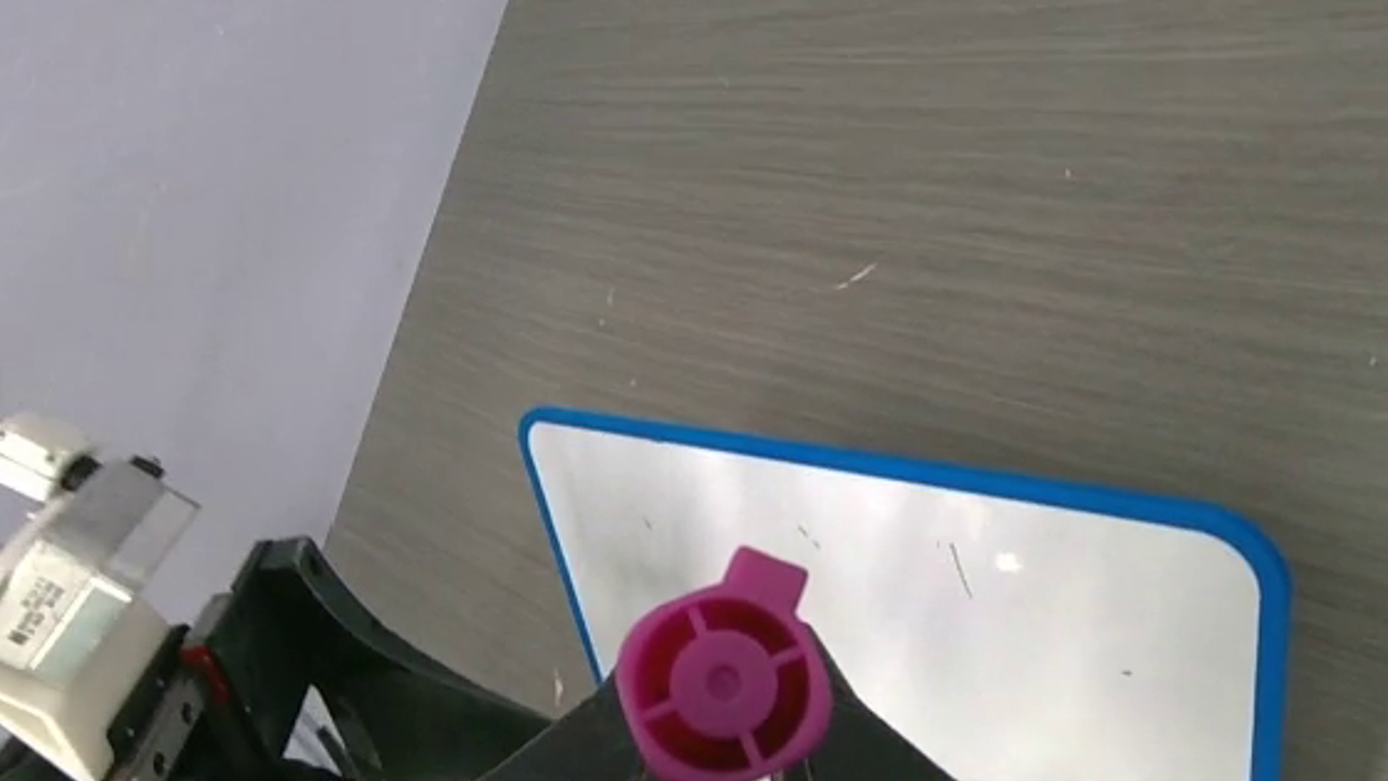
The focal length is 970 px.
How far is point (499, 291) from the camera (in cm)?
68.7
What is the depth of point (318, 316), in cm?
77.9
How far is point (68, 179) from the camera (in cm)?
64.0
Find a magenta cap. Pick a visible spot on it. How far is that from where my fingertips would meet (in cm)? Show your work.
Where the fingertips would meet: pixel (733, 637), depth ~ 14.9 cm
Magenta cap: pixel (724, 688), depth ~ 8.2 cm
Forward = object depth - fingertip depth = 8.2 - 14.9 = -6.7 cm
Right of the fingertips ~ 0.1 cm
Down from the fingertips ~ -0.4 cm
Total distance = sqrt(forward**2 + right**2 + down**2) = sqrt((-6.7)**2 + 0.1**2 + (-0.4)**2) = 6.7 cm
